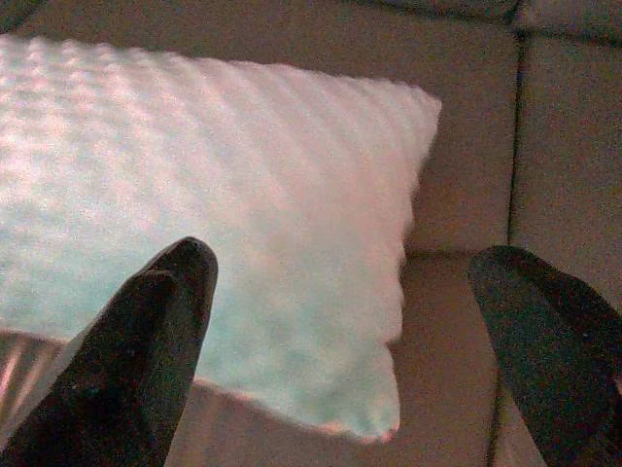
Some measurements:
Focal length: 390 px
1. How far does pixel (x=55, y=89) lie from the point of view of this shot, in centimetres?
Depth: 20.1cm.
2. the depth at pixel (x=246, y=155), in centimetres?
Roughly 18.2cm from the viewpoint.
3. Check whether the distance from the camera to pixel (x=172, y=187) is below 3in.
no
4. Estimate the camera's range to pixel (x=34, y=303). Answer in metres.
About 0.176m from the camera.
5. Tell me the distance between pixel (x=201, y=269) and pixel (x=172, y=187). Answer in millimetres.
89mm or so.
